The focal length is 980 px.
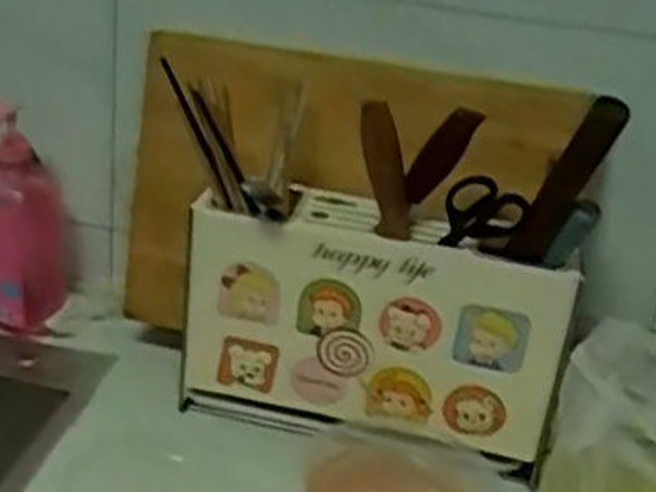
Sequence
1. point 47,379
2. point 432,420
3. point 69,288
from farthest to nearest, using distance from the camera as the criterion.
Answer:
point 69,288 → point 47,379 → point 432,420

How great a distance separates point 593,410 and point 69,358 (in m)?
0.547

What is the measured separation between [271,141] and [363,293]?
172mm

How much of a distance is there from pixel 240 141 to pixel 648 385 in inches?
16.58

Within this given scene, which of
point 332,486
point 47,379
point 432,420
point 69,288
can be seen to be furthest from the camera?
point 69,288

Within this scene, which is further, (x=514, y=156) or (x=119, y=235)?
(x=119, y=235)

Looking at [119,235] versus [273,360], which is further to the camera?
[119,235]

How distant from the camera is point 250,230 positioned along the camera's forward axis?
35.00 inches

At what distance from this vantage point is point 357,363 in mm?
921

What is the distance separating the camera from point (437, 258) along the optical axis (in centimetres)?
87.2

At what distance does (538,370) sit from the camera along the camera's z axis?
89.3cm

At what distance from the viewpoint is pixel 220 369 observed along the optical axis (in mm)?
950

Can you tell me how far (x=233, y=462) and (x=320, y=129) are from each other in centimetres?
33.3

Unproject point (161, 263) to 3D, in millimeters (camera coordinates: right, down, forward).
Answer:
(-176, 19, 1029)

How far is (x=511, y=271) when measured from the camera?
86.0cm

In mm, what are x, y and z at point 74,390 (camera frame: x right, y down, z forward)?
(-267, 152, 1018)

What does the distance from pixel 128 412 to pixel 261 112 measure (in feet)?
1.099

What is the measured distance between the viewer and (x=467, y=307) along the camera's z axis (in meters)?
0.873

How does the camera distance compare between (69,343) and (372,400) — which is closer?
(372,400)

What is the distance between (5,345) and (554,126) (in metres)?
0.622

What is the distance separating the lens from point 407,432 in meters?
0.933

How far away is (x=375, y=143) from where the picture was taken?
2.773 feet

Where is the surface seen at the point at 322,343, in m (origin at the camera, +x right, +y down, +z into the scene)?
(-0.006, 0.092, 0.915)
